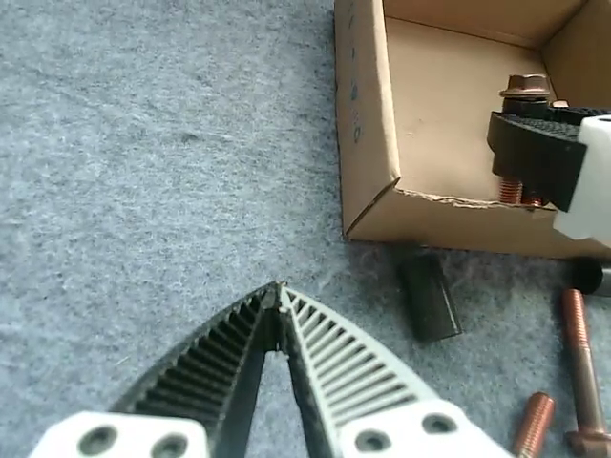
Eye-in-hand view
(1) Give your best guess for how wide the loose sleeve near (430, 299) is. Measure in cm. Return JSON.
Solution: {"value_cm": 1.7}
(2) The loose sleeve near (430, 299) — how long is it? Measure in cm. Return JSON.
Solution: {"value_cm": 3.7}
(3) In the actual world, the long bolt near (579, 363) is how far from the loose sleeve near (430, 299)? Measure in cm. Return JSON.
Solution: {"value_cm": 7.6}
